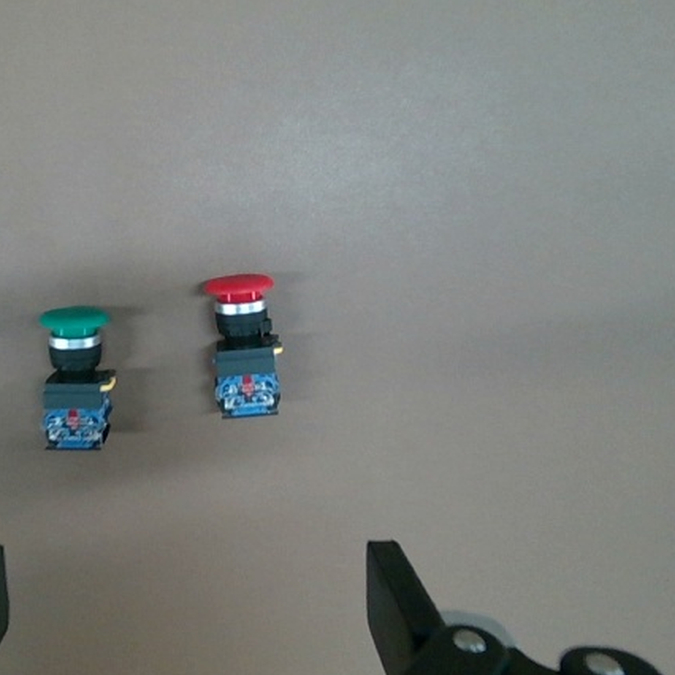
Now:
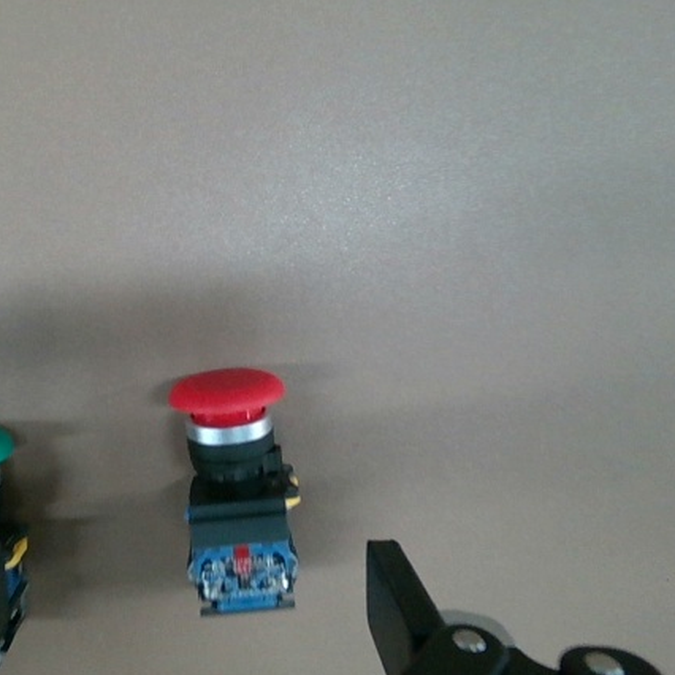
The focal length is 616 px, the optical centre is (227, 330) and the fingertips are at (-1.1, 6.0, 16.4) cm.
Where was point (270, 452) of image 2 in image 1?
[264, 321]
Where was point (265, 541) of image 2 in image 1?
[261, 373]
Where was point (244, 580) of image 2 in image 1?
[248, 397]
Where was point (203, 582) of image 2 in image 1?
[224, 398]
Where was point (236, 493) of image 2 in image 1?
[244, 344]
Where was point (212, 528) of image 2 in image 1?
[229, 365]
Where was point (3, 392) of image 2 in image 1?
[99, 288]
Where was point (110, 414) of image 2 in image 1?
[165, 302]
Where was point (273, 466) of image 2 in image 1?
[267, 329]
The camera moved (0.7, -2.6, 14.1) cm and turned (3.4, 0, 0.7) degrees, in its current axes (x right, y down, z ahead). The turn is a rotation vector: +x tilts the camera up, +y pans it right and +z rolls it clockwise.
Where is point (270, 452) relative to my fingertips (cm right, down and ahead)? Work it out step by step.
In image 1: (264, 321)
Lens distortion: small
With the camera's turn undone = (264, 321) rotated by (-3.4, 0, -0.7) degrees = (264, 357)
Shift in y = 357 − 452 = -95 px
Pixels from centre = 357 − 330 = 27 px
Depth = (focal length × move down − pixels from centre × move ahead) / shift = (616 × (-2.6) − 27 × 14.1) / (-95) = (-1601.6 − 380.7) / (-95) = -1982.3 / (-95) = 20.9 cm
Right of the camera = (x − centre x) × depth / focal length = (270 − 227) × 20.9 / 616 = 1.5 cm
Down from the camera = (y − centre y) × depth / focal length = (452 − 330) × 20.9 / 616 = 4.1 cm
Offset = (right, down, depth) − fingertips = (1.5, 4.1, 20.9) − (-1.1, 6.0, 16.4) = (2.6, -1.9, 4.5) cm
Between the fingers? no
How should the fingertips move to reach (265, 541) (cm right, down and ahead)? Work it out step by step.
In image 1: (261, 373)
Lens distortion: small
With the camera's turn undone = (261, 373) rotated by (-3.4, 0, -0.7) degrees = (262, 410)
Shift in y = 410 − 541 = -131 px
Pixels from centre = 410 − 330 = 80 px
Depth = (focal length × move down − pixels from centre × move ahead) / shift = (616 × (-2.6) − 80 × 14.1) / (-131) = (-1601.6 − 1128) / (-131) = -2729.6 / (-131) = 20.8 cm
Right of the camera = (x − centre x) × depth / focal length = (265 − 227) × 20.8 / 616 = 1.3 cm
Down from the camera = (y − centre y) × depth / focal length = (541 − 330) × 20.8 / 616 = 7.1 cm
Offset = (right, down, depth) − fingertips = (1.3, 7.1, 20.8) − (-1.1, 6.0, 16.4) = (2.4, 1.1, 4.4) cm
Between the fingers? no
